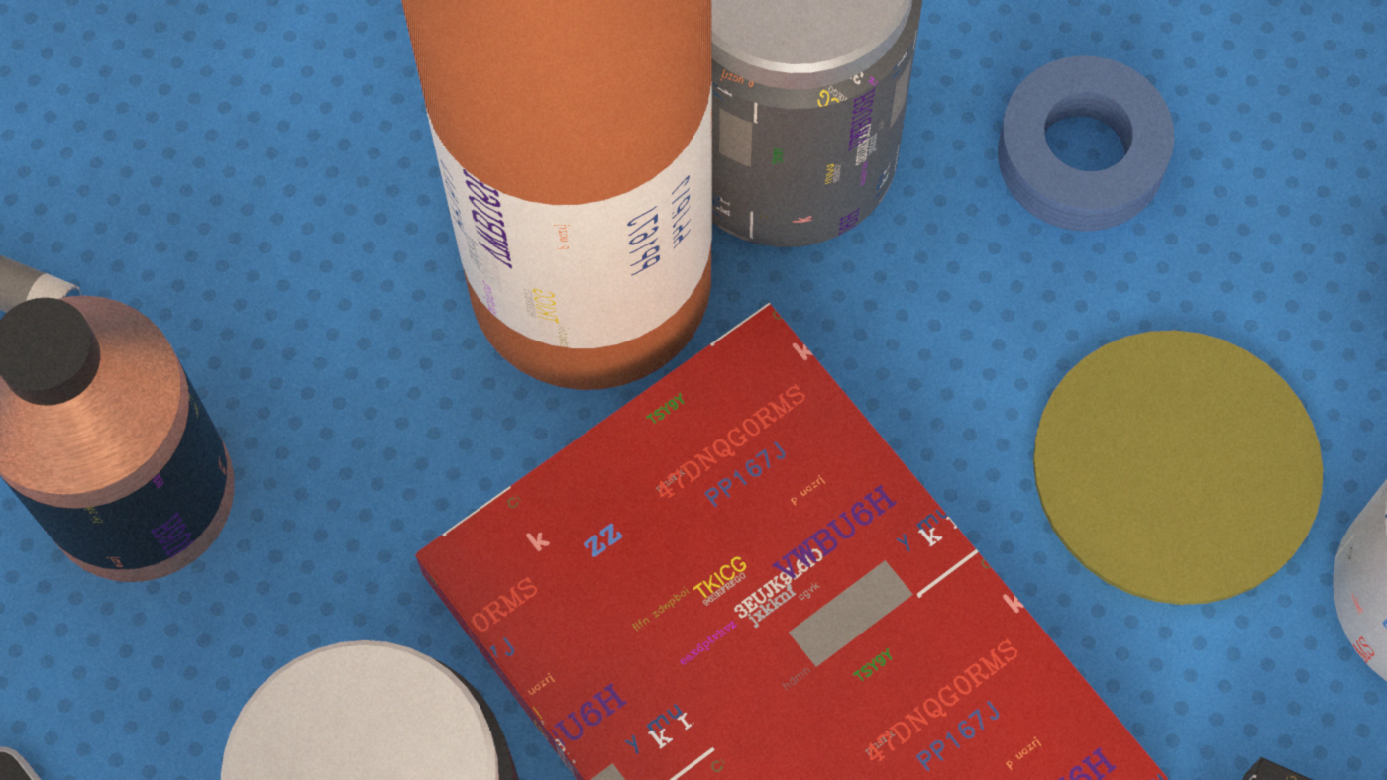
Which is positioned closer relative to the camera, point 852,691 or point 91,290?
point 852,691

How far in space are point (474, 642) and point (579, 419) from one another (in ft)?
0.292

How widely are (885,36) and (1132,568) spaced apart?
0.208 meters

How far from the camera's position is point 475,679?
2.801ft

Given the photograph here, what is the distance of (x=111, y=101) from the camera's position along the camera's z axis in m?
0.933

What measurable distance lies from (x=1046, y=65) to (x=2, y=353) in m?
0.389

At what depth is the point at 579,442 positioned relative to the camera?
85.7cm

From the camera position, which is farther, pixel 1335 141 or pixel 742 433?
pixel 1335 141

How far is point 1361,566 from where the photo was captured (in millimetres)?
820

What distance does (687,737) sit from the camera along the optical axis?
2.692 feet

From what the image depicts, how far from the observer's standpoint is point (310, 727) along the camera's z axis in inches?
28.65

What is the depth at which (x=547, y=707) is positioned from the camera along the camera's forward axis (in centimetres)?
82.5

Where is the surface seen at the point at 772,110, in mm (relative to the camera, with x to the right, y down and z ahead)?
(25, -90, 805)

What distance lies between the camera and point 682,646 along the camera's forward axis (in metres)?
0.832

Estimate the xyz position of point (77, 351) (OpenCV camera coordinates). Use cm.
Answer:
(-18.4, -1.1, 74.8)

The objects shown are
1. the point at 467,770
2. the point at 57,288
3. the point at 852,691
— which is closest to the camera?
the point at 467,770

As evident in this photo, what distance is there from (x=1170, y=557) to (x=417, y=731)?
0.283 meters
